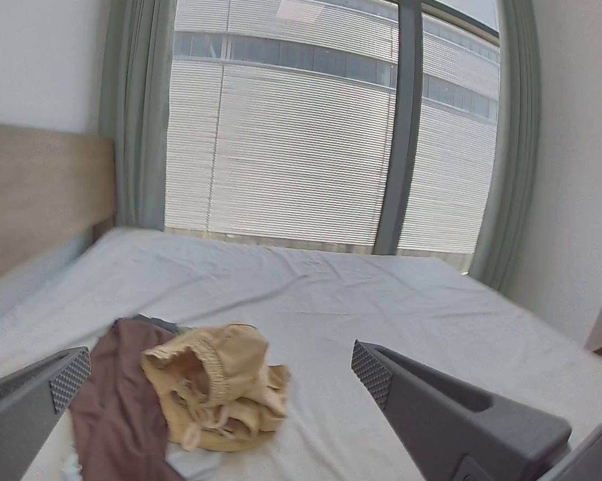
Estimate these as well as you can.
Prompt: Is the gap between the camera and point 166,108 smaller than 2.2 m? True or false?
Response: true

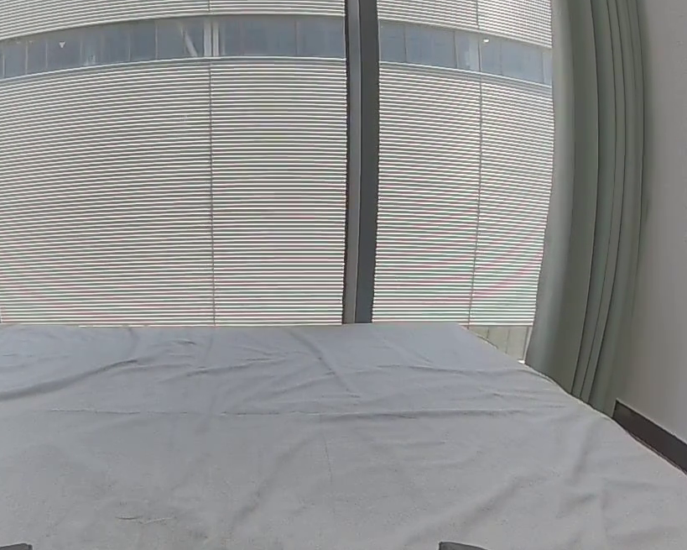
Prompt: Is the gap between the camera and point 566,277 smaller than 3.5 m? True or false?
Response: true

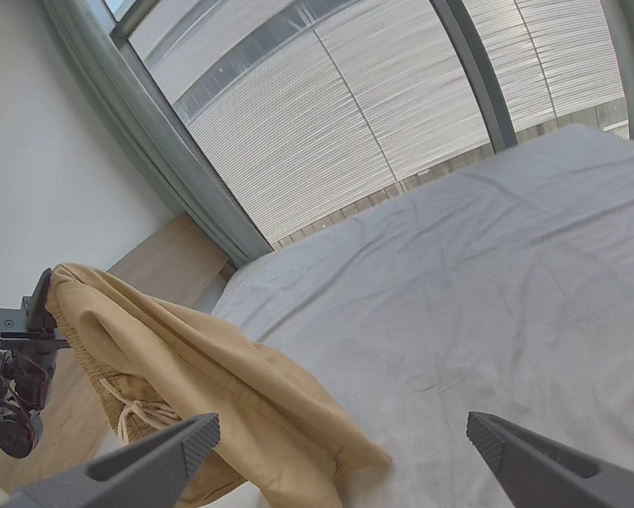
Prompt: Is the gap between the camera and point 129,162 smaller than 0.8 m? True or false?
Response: false

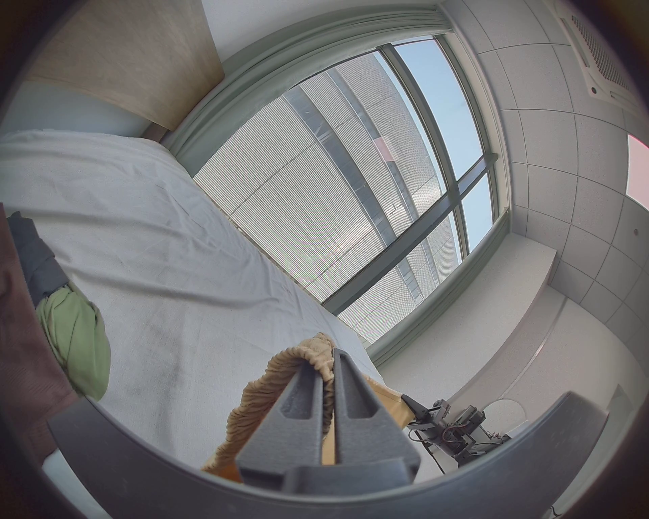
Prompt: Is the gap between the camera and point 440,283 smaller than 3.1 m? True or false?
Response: true

